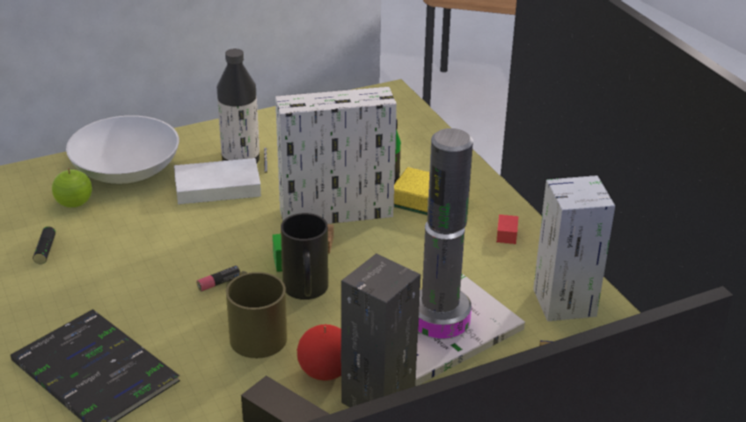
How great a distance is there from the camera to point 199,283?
5.500 feet

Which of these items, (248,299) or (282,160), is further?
(282,160)

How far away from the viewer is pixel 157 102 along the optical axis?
7.088 ft

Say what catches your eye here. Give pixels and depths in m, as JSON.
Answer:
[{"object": "battery", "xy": [217, 278], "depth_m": 1.686}, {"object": "block", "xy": [507, 229], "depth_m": 1.784}]

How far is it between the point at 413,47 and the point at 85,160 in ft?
8.19

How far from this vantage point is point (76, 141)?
1952 mm

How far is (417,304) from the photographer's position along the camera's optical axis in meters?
1.42

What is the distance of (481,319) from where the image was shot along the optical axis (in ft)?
5.32

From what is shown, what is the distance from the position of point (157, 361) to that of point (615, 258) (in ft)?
3.20

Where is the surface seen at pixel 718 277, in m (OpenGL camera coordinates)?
(0.570, -0.110, -1.890)

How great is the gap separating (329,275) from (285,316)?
168mm

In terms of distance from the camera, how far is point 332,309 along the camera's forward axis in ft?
5.43

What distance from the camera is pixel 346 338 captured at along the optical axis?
1.43 m

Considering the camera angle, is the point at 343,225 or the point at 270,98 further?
the point at 270,98

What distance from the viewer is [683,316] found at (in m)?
1.45

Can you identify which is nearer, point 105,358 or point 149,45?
point 105,358

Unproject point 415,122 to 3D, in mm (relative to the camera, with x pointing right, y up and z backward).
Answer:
(78, 162, -2093)

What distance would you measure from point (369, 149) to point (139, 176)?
0.39 meters
